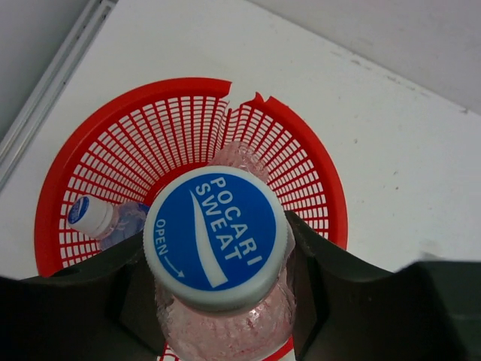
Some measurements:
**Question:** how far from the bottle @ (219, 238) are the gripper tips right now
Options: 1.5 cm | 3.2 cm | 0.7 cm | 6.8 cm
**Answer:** 6.8 cm

